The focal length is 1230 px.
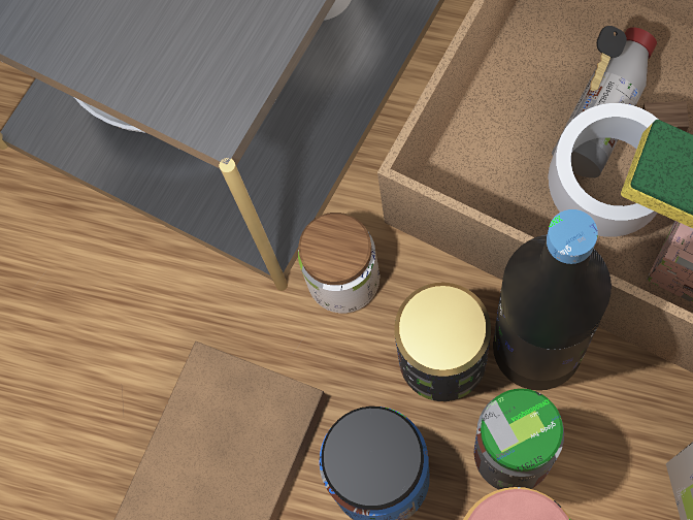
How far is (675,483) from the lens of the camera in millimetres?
972

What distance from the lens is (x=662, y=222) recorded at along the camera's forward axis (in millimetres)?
1056

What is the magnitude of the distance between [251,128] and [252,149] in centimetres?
28.0

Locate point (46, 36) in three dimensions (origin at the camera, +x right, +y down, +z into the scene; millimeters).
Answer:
(-204, -152, 841)

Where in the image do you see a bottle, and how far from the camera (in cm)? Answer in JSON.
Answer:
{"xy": [551, 303], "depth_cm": 82.1}

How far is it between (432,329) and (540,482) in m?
0.173

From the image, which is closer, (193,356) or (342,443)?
(342,443)

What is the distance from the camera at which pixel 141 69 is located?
0.828 m

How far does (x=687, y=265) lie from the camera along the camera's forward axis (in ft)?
3.170

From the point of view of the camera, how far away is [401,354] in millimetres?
935

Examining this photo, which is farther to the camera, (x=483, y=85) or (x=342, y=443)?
(x=483, y=85)

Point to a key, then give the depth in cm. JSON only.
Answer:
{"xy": [608, 51], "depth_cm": 104.9}

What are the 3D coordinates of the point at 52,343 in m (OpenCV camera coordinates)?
(-0.255, 0.072, 1.069)

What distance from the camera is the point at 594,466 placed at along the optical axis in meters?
1.001

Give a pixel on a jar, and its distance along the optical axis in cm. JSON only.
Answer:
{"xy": [338, 262], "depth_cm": 97.1}

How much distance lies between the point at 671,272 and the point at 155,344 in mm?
440

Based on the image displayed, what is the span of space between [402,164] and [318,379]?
0.196 m

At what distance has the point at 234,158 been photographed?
2.656ft

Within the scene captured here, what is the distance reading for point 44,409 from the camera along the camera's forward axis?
41.41 inches
